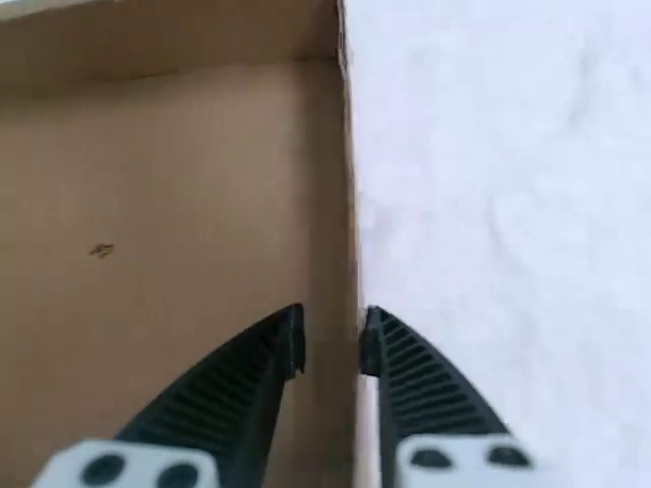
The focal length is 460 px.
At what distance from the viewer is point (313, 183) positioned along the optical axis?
0.587ft

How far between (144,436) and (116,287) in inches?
4.66

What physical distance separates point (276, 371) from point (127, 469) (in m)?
0.040

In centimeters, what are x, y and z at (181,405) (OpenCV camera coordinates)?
(-3.0, 3.1, 8.9)

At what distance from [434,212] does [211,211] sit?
0.090 m

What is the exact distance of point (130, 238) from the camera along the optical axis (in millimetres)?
186

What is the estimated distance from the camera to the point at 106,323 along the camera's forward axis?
18.4 centimetres

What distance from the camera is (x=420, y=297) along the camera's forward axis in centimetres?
18.3

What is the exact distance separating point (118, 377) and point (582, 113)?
212mm

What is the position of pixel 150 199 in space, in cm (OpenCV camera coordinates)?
(-7.5, -1.8, 18.6)

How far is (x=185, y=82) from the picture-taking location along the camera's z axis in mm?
180

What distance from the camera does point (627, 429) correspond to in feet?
0.553

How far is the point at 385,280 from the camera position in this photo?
185 millimetres

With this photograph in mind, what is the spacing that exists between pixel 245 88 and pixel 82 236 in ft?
0.294

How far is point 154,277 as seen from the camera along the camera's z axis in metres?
0.184

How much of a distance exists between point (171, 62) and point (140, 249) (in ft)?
0.242

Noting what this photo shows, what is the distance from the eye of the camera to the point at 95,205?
189 millimetres

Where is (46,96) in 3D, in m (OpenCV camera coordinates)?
(-0.117, -0.060, 0.186)
